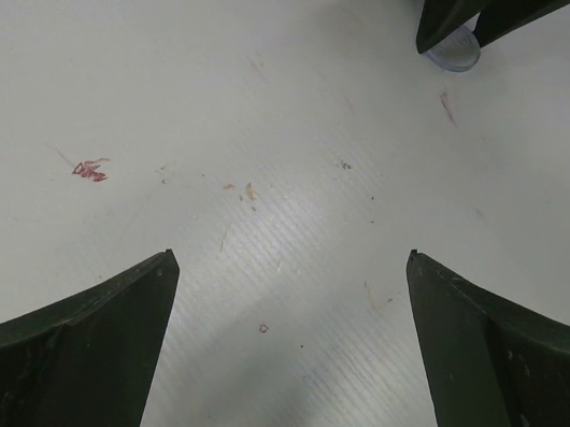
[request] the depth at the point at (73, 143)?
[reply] The camera is separated from the point at (73, 143) by 0.221 m.
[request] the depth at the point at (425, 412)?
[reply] The camera is separated from the point at (425, 412) by 0.208 m.
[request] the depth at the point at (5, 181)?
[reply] The camera is separated from the point at (5, 181) by 0.206 m.
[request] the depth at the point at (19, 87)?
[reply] The camera is separated from the point at (19, 87) by 0.226 m.
